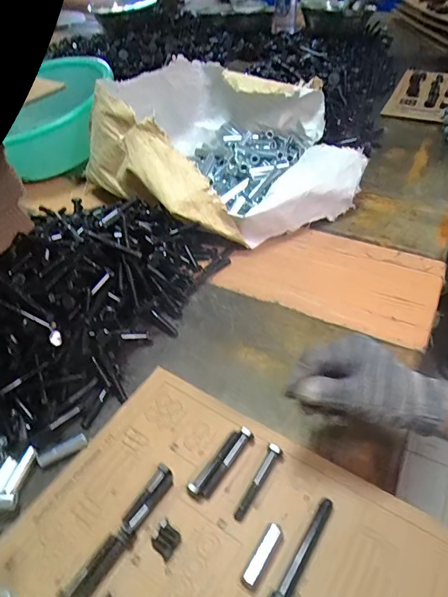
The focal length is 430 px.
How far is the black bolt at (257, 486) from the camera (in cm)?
41.3
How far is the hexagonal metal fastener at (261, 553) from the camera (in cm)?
37.2
